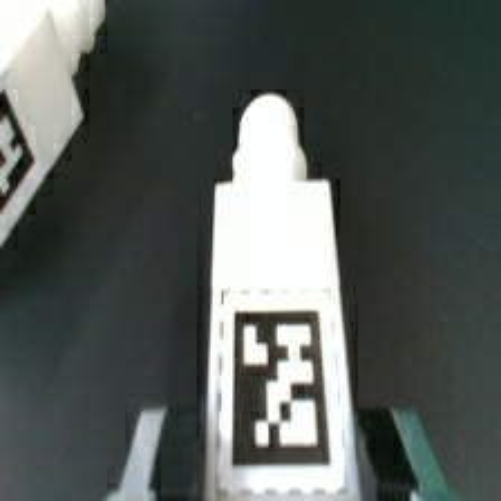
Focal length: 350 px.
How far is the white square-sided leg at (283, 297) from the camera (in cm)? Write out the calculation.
Physical size ≈ 2.7 cm
Edges: (211, 297), (338, 297)
Size in pixels = 338 - 211 = 127 px
Distance = focal length × physical size / size in pixels = 350 × 2.7 / 127 = 7.4 cm
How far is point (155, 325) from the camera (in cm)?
11.5
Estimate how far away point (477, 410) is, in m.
0.10
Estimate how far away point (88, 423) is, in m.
0.10
